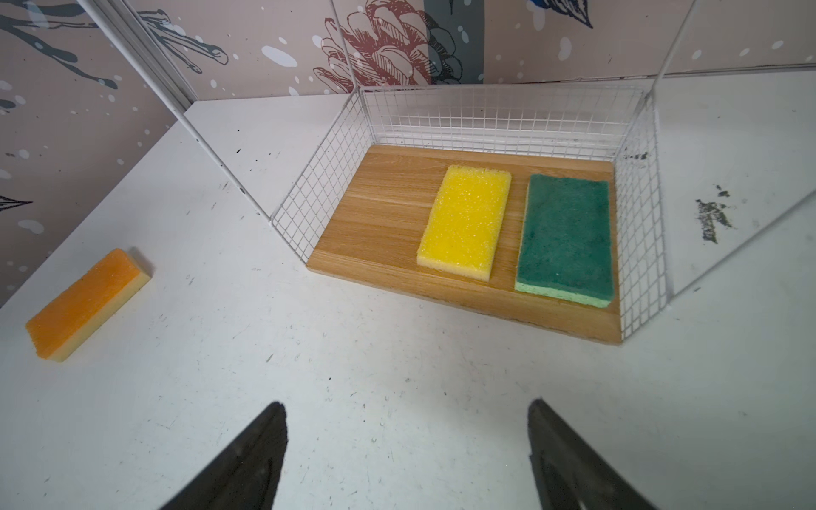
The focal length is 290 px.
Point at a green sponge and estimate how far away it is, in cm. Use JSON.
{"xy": [565, 253], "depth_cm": 23.8}
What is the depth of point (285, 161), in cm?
43.8
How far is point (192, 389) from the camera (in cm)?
27.6
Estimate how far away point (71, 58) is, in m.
0.477
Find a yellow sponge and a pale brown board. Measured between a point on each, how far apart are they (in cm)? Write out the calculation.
Yellow sponge: at (460, 238), depth: about 26.7 cm
Pale brown board: at (369, 241), depth: about 30.8 cm
Difference across the image: about 8.9 cm
Depth difference = 30.8 - 26.7 = 4.1 cm
Distance = sqrt(difference across the image^2 + depth difference^2) = sqrt(8.9^2 + 4.1^2) = 9.8 cm
